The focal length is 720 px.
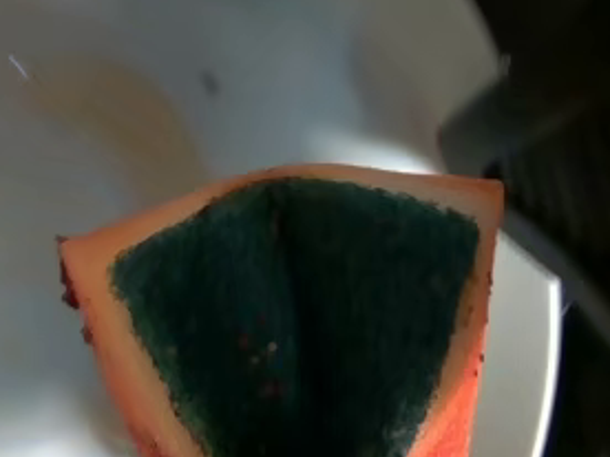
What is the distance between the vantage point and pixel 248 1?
12.5 centimetres

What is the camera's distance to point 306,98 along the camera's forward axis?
0.427 feet

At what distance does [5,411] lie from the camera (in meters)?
0.117

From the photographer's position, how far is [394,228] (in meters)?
0.088

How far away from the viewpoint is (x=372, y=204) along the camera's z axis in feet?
0.292

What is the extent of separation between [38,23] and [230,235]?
5.5 centimetres

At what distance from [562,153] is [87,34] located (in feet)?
0.247

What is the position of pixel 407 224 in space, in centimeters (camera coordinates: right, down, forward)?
(1.3, 0.0, 8.9)

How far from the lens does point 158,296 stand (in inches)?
3.28

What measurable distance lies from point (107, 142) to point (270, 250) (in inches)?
1.87

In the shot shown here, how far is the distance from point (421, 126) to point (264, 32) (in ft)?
0.109

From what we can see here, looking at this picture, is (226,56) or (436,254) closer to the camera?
(436,254)

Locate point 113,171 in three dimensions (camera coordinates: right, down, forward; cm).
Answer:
(-3.2, -0.9, 12.0)

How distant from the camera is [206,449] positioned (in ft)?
0.257

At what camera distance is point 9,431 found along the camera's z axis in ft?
0.386

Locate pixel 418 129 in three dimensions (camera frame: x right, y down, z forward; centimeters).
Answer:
(2.1, -1.8, 13.4)

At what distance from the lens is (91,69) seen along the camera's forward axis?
118mm

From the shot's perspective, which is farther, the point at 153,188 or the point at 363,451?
the point at 153,188

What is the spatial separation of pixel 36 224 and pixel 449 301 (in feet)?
0.226
